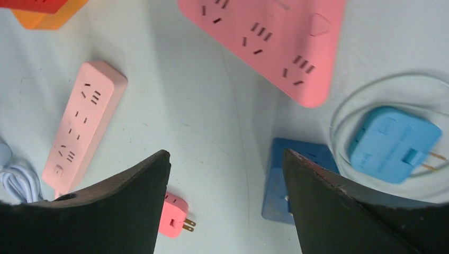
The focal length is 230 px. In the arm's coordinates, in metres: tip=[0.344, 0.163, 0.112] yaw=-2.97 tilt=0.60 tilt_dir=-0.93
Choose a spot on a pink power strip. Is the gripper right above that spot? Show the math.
Pink power strip: at (100, 83)
Spot straight below the gripper: (254, 111)
Gap right in the image ≈ -0.162 m
Gap up in the image ≈ 0.028 m
Image right, in the arm's axes = (cos(yaw), sin(yaw)) = (cos(-2.97), sin(-2.97)) = (-0.985, -0.171)
Image up, in the arm's axes = (-sin(yaw), cos(yaw)) = (0.171, -0.985)
Move = gap right · image right + gap up · image up = -0.162 · (-0.985, -0.171) + 0.028 · (0.171, -0.985) = (0.164, 0.000) m
Goal = tip + move = (0.344, 0.163) + (0.164, 0.000) = (0.508, 0.163) m
Distance to move = √(0.164² + 0.000²) = 0.164 m
Lined up (within 0.02 m)? 0.164 ≥ 0.02, so no
